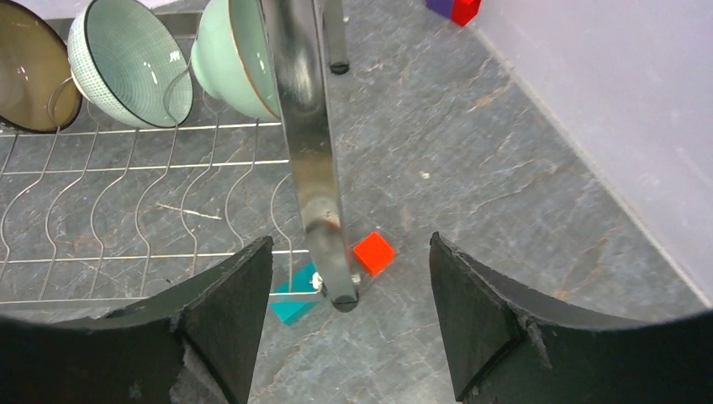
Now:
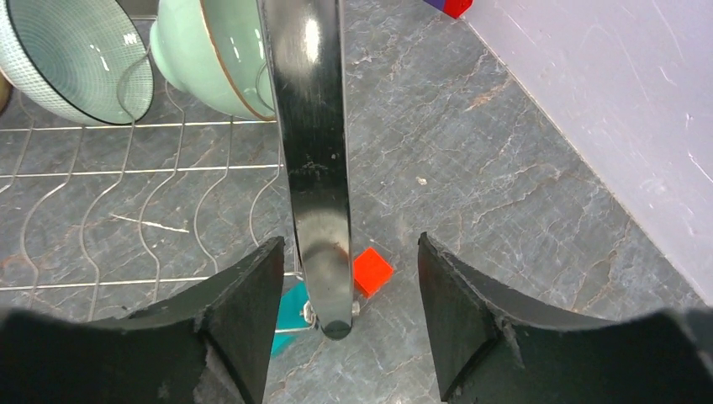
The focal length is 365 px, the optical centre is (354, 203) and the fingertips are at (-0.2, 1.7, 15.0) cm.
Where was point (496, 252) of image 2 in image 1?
[491, 238]
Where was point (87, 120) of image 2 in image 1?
[141, 124]
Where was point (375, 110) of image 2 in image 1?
[385, 112]
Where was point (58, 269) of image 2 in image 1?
[116, 248]
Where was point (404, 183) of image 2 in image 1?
[409, 177]
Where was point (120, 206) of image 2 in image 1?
[165, 197]
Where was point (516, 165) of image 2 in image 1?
[514, 160]
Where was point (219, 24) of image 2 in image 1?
[247, 41]
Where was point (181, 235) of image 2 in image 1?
[214, 221]
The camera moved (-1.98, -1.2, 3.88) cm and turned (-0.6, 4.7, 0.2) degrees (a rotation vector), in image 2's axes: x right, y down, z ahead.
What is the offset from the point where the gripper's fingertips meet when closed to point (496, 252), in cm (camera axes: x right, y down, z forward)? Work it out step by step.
Match in image 1: (491, 238)
Lens distortion: small
With the camera's turn undone = (491, 238) rotated by (0.6, -4.7, -0.2) degrees = (458, 233)
Parallax in x = 458 - 496 = -38 px
Pixels from centre = 458 - 354 = 104 px
Depth = (focal length · move right - pixels from centre · move ahead) / parallax = (365 · (-1.98) - 104 · 3.88) / (-38) = (-722.7 - 403.52) / (-38) = -1126.22 / (-38) = 29.6 cm
Right of the camera = (x - centre x) · depth / focal length = (496 - 354) · 29.6 / 365 = 11.5 cm
Down from the camera = (y - centre y) · depth / focal length = (252 - 203) · 29.6 / 365 = 4.0 cm
Offset = (right, down, depth) - fingertips = (11.5, 4.0, 29.6) - (-0.2, 1.7, 15.0) = (11.7, 2.3, 14.6) cm
Is that point where the fingertips would close? no
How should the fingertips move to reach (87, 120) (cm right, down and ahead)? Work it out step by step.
Match in image 1: (141, 124)
Lens distortion: small
With the camera's turn undone = (141, 124) rotated by (0.6, -4.7, -0.2) degrees = (98, 116)
Parallax in x = 98 - 87 = 11 px
Pixels from centre = 98 - 354 = -256 px
Depth = (focal length · move right - pixels from centre · move ahead) / parallax = (365 · (-1.98) - (-256) · 3.88) / 11 = (-722.7 - (-993.28)) / 11 = 270.58 / 11 = 24.6 cm
Right of the camera ≈ -18.3 cm
Down from the camera ≈ -5.6 cm
Offset = (right, down, depth) - fingertips = (-18.3, -5.6, 24.6) - (-0.2, 1.7, 15.0) = (-18.1, -7.3, 9.6) cm
Is that point where the fingertips would close? no
